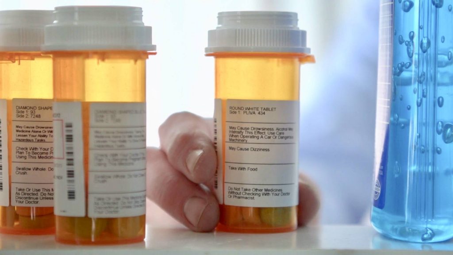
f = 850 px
<question>From where this photo was taken, how far away is the white prescription label at (117,160)?</question>
<answer>12.3 inches</answer>
<question>Tell me if the orange prescription pill bottle at (99,122) would slide into a 0.63 inches opening without touching the sides.</question>
<answer>Nope</answer>
<question>From the image, estimate how long the white child-proof cap at (97,29) really is.</question>
<answer>1.5 inches</answer>
<question>What's the overall length of the orange prescription pill bottle at (99,122)?</question>
<answer>3.4 inches</answer>
<question>Say the depth of the white child-proof cap at (97,29).</question>
<answer>12.2 inches</answer>
